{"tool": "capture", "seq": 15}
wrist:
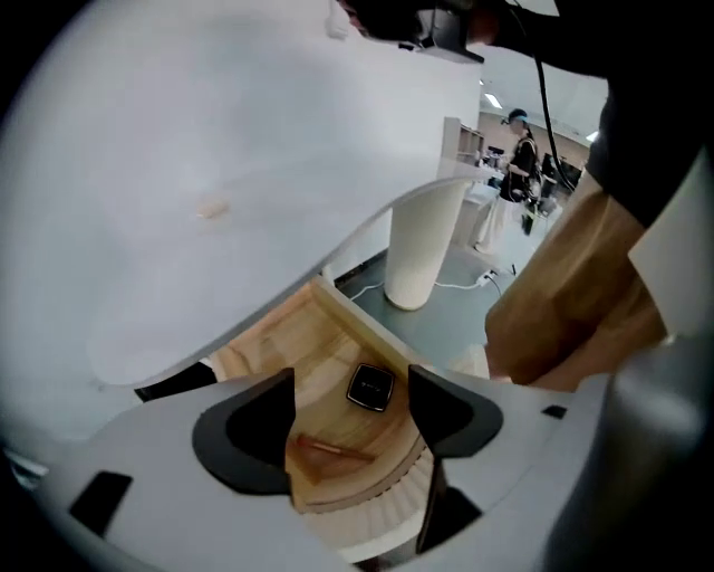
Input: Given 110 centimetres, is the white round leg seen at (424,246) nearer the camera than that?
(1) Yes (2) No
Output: 1
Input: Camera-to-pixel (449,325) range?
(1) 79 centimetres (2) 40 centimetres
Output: 1
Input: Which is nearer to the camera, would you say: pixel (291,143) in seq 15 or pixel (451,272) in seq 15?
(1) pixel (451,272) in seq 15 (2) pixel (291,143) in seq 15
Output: 2
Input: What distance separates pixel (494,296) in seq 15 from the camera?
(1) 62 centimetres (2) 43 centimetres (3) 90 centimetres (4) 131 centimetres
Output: 3
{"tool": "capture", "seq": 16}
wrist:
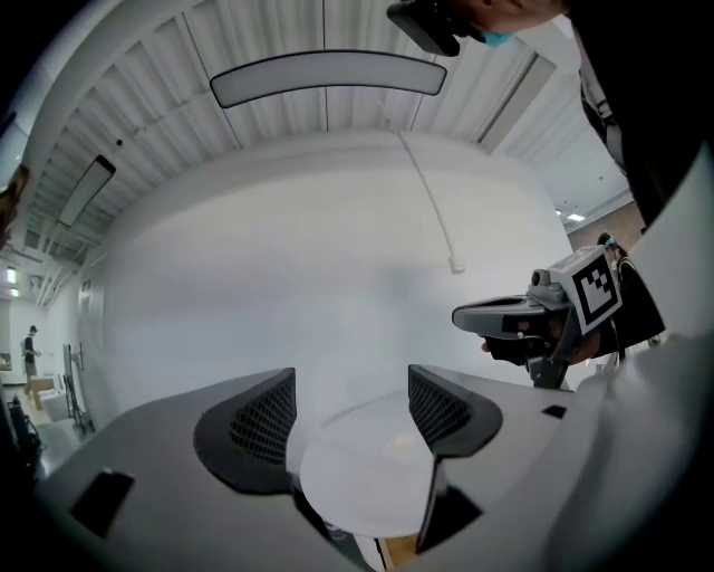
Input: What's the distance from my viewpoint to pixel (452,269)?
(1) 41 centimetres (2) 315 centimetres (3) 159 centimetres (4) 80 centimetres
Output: 4
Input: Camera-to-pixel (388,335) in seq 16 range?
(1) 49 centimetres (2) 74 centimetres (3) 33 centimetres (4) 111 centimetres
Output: 2
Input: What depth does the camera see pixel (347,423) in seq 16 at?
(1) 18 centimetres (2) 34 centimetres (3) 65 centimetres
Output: 3
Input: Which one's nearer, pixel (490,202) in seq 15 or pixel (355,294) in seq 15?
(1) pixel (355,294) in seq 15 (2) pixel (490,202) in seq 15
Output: 1
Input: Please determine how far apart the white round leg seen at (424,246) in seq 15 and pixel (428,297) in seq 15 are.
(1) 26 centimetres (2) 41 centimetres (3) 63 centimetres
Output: 2
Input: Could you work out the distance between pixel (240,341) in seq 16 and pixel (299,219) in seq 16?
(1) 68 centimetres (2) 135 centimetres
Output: 1
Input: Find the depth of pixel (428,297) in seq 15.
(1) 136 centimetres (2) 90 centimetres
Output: 2
